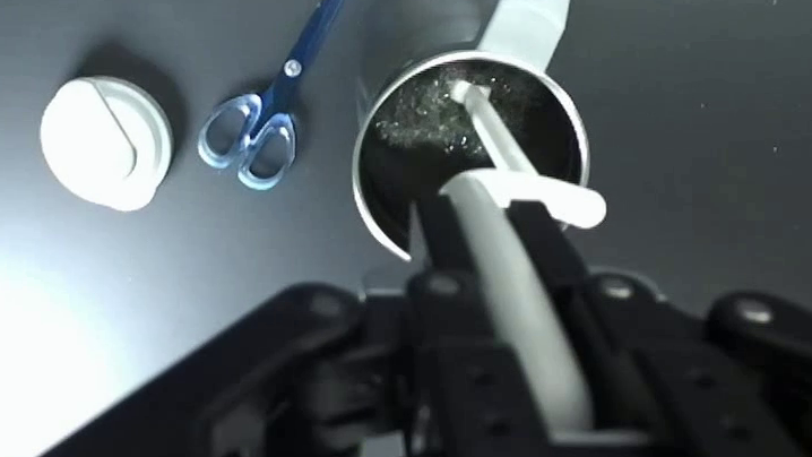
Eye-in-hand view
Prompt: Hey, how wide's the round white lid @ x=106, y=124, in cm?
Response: 9 cm

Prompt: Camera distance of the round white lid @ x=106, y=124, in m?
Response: 0.54 m

